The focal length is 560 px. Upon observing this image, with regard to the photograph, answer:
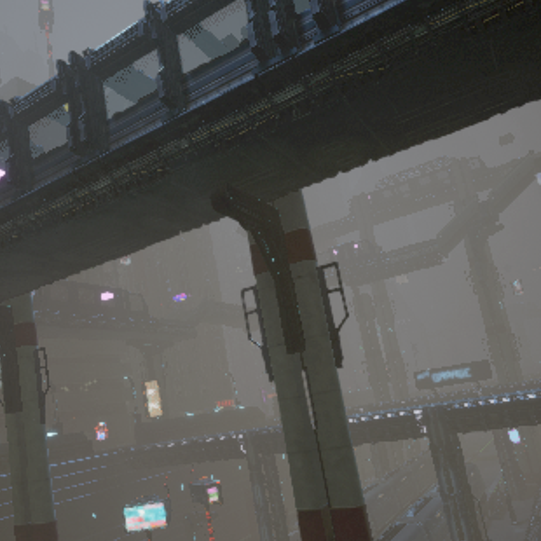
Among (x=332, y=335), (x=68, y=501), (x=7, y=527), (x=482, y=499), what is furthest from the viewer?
(x=482, y=499)

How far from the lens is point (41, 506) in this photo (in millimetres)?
22616

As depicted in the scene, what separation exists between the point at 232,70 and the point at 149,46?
290 centimetres

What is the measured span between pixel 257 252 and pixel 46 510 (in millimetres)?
14794

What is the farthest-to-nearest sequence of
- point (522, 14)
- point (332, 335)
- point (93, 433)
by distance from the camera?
point (93, 433) → point (332, 335) → point (522, 14)

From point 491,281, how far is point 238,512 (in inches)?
1659

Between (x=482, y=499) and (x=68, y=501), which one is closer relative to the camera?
(x=68, y=501)

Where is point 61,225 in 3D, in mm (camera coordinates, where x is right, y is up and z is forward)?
(-6663, 1376, 17145)

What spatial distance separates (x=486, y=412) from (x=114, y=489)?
96.9 ft

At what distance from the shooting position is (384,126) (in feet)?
50.1

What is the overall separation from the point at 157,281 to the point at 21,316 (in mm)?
51100

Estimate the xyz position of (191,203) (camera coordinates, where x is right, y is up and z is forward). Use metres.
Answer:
(-2.59, 2.05, 17.54)

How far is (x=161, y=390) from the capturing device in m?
59.1

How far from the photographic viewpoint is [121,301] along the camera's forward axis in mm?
53308

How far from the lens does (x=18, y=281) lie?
2176 centimetres

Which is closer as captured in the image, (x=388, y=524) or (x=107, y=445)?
(x=388, y=524)

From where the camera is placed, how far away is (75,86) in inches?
621

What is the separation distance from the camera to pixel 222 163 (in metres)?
15.3

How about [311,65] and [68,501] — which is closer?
[311,65]

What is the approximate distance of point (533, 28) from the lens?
40.9 feet

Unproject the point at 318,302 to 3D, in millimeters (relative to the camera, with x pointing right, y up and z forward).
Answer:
(1441, -1120, 18518)

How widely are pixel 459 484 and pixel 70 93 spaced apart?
3195 cm

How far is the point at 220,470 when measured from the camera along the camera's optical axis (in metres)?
59.9
